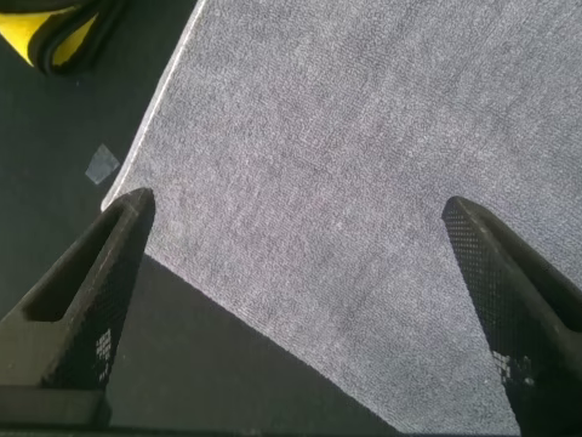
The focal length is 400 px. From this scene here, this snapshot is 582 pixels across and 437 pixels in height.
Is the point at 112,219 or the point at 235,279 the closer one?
the point at 112,219

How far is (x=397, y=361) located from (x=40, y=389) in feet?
0.692

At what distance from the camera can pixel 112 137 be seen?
27.2 centimetres

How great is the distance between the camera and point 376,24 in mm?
206

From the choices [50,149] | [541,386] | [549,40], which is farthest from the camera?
[50,149]

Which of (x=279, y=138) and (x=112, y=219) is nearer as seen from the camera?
(x=112, y=219)

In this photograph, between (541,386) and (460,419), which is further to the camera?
(460,419)

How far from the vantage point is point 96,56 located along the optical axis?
0.263m

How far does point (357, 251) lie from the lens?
0.756 feet

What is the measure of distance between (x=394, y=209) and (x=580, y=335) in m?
0.145

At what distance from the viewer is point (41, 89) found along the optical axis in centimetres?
28.2

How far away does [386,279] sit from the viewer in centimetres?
22.9

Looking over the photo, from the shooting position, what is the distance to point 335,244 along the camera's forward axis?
0.233 m

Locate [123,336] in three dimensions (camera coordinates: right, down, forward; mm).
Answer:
(-132, 93, 300)

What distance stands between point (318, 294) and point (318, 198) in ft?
0.194

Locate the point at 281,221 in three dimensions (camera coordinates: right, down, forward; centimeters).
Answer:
(-0.6, 0.2, 24.0)

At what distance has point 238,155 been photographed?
9.47 inches

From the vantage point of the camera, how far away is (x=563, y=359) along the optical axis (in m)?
0.074

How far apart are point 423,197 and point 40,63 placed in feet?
0.822

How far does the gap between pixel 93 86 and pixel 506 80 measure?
254mm

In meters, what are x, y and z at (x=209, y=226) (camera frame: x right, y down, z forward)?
(-0.054, 0.005, 0.255)

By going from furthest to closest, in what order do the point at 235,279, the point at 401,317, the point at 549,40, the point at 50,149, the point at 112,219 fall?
1. the point at 50,149
2. the point at 235,279
3. the point at 401,317
4. the point at 549,40
5. the point at 112,219

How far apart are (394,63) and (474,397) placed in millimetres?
190
